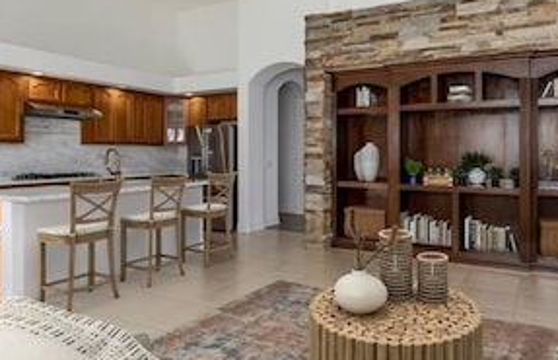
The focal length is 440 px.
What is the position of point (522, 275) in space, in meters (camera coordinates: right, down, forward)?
(2.39, 0.92, 3.97)

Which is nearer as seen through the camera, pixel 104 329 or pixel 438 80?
pixel 104 329

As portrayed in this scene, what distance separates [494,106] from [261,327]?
3.14 meters

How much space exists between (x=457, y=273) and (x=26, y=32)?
6.38 m

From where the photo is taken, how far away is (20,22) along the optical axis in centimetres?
649

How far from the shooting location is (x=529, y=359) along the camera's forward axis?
7.80 feet

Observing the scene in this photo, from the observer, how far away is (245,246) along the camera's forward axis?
18.8 feet

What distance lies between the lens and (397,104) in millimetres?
4885

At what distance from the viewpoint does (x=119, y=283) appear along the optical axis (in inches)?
173

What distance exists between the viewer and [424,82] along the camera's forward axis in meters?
4.93

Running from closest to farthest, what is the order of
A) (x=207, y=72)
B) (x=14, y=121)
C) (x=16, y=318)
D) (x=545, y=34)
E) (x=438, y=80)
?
(x=16, y=318) < (x=545, y=34) < (x=438, y=80) < (x=14, y=121) < (x=207, y=72)

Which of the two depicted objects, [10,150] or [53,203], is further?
[10,150]

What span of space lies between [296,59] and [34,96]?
3368 millimetres

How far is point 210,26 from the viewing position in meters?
8.06

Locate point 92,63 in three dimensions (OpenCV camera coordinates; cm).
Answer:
(-241, -161, 640)

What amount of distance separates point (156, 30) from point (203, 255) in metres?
4.76

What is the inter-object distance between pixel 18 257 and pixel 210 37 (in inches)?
207

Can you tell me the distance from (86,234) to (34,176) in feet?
10.1

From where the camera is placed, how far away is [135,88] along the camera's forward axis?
7237 millimetres

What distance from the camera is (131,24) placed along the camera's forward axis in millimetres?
7784

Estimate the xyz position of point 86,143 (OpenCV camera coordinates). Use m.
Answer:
(-2.66, -0.58, 6.96)

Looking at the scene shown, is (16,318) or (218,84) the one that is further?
(218,84)

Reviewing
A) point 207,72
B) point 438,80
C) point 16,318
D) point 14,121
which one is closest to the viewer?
point 16,318
